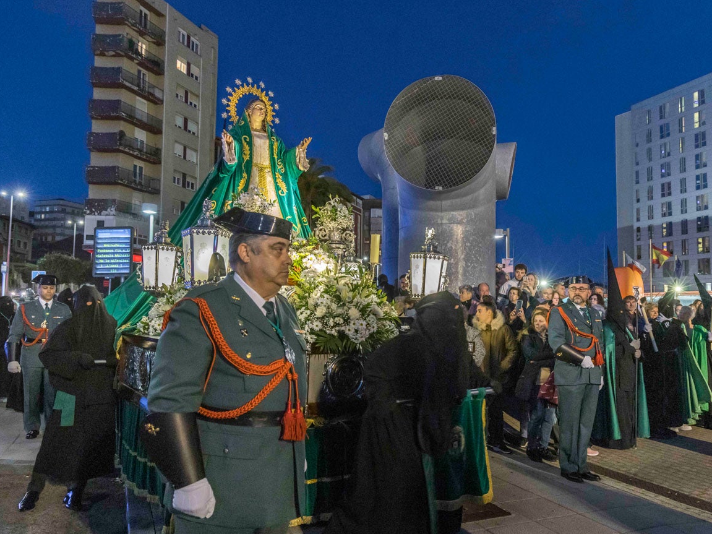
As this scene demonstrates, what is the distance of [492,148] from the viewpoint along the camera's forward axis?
14.8m

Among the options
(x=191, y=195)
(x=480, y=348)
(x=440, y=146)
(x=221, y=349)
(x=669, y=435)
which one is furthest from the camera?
(x=191, y=195)

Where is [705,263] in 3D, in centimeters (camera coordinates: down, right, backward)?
(-46, 4285, -7257)

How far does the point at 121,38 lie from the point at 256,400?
50687 mm

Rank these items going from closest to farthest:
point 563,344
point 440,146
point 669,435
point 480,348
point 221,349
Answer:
1. point 221,349
2. point 563,344
3. point 480,348
4. point 669,435
5. point 440,146

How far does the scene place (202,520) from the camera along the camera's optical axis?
8.03 feet

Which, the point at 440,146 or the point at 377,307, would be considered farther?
the point at 440,146

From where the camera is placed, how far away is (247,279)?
274 centimetres

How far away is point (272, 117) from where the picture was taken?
1141 centimetres

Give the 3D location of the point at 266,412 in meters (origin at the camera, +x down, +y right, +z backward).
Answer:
(0.61, -0.37, -2.57)

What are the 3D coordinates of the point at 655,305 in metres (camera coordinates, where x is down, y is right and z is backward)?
(0.65, 5.02, -9.97)

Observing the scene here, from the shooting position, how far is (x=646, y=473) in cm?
676

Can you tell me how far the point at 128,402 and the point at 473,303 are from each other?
5.21 m

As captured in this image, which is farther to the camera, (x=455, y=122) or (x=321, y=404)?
(x=455, y=122)

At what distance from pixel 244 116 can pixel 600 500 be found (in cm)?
847

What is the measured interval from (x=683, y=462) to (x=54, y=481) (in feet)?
23.0

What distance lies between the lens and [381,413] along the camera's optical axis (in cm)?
392

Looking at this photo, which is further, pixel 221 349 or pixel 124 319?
pixel 124 319

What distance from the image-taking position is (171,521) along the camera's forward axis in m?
4.60

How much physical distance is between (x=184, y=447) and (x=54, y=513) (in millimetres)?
4237

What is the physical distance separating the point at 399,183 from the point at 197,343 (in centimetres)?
1304

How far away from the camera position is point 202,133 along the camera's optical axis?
5451 cm

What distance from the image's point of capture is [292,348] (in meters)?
2.77
